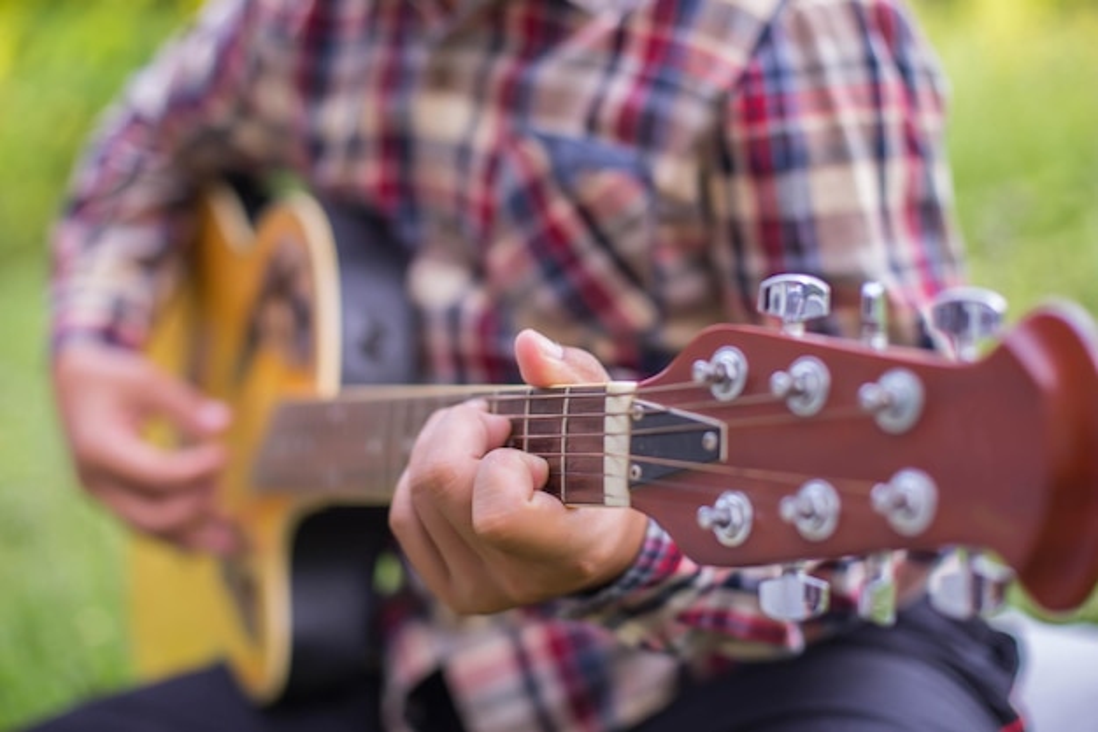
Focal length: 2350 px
Comparing the guitar body at column 255, row 367 with the guitar neck, the nearer to the camera is the guitar neck.
In this photo, of the shirt pocket and the point at column 134, row 222, the one closer to the camera is the shirt pocket.
In this image, the depth of the point at column 827, row 402 is roughly 1.00 metres.
The depth of the point at column 853, row 257 is 1.33 metres.
The point at column 630, row 136 is at a depth of 1.39 metres.
